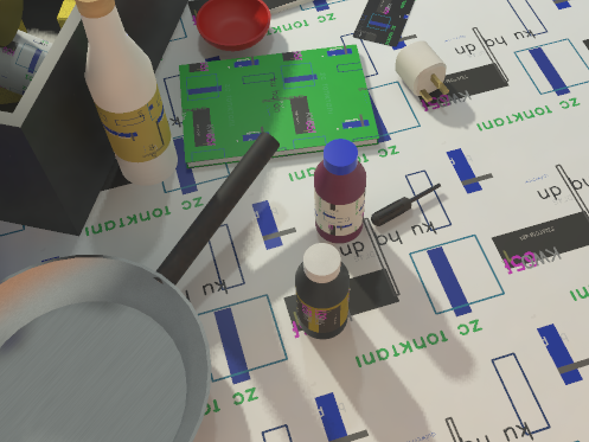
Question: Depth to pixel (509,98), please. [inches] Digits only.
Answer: 32.6

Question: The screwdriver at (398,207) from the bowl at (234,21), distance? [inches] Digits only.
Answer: 12.8

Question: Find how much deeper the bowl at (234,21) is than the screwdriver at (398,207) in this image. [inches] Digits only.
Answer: 6.3

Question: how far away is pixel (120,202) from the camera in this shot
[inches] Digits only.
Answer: 30.5

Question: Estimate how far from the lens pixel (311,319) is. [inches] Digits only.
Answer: 25.8

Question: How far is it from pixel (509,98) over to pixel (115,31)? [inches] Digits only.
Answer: 17.0

